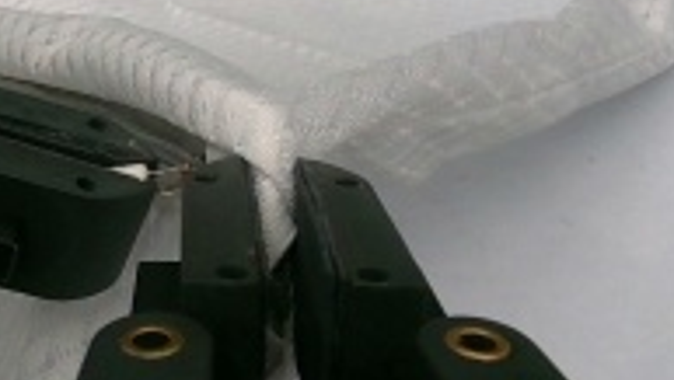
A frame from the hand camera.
(1) Where along the depth axis is the spot at pixel (x=494, y=64), counting from the camera?
A) 195 mm
B) 118 mm
Solution: A
(2) Where along the depth axis is the spot at pixel (x=57, y=186), counting from the camera?
A) 90 mm
B) 42 mm
C) 20 mm
Solution: A
(3) Where along the depth axis is the spot at pixel (x=176, y=74), counting from the camera?
A) 201 mm
B) 431 mm
C) 294 mm
D) 137 mm
Solution: D
(4) Where along the depth axis is the spot at pixel (x=431, y=109), counting from the camera?
A) 292 mm
B) 69 mm
C) 181 mm
D) 112 mm
Solution: C
(5) Where along the depth axis is the spot at pixel (x=361, y=336), counting from the camera?
A) 78 mm
B) 136 mm
Solution: A
(6) Where along the depth axis is the spot at pixel (x=665, y=353), counting from the camera?
A) 184 mm
B) 93 mm
Solution: A
(7) Could you estimate how far the spot at pixel (x=487, y=242) is from the camera?
A) 71 mm
B) 119 mm
C) 337 mm
D) 200 mm
Solution: D
